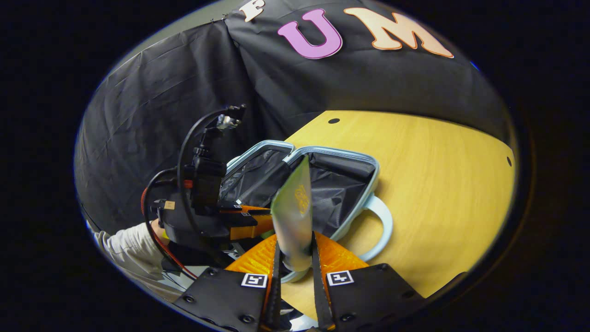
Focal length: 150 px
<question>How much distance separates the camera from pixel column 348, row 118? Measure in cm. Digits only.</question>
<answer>58.8</answer>
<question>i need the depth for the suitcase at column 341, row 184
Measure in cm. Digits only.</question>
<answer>34.8</answer>
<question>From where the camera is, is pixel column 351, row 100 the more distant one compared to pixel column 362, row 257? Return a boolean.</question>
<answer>true</answer>
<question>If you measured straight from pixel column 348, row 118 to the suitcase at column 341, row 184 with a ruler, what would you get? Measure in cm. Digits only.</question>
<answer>40.1</answer>
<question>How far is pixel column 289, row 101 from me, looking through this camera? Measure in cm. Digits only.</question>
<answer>76.2</answer>
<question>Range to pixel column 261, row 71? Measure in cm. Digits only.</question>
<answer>66.6</answer>
